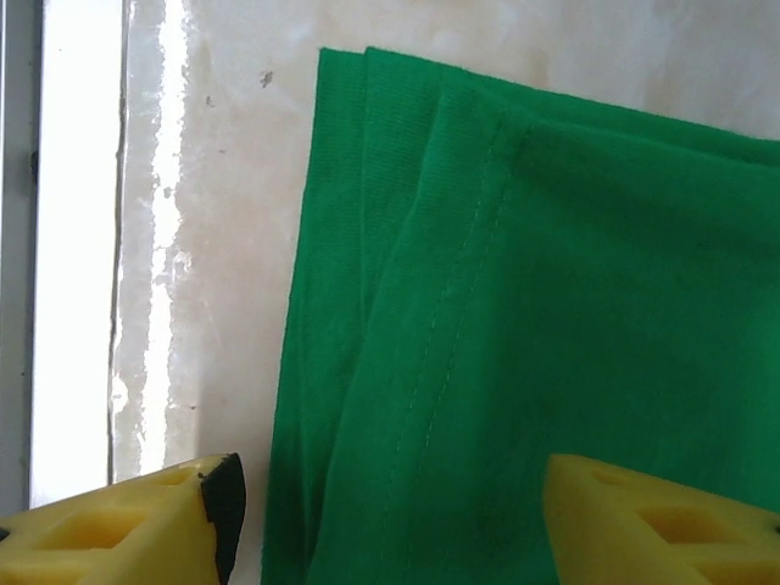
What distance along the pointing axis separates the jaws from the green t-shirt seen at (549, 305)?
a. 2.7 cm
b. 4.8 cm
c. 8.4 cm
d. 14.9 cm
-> a.
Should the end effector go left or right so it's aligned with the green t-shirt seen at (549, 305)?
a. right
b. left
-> a.
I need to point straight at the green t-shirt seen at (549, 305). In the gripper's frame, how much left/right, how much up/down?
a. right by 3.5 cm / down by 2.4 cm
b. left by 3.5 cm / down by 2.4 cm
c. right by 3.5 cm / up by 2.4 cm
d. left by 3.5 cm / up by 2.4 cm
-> c.
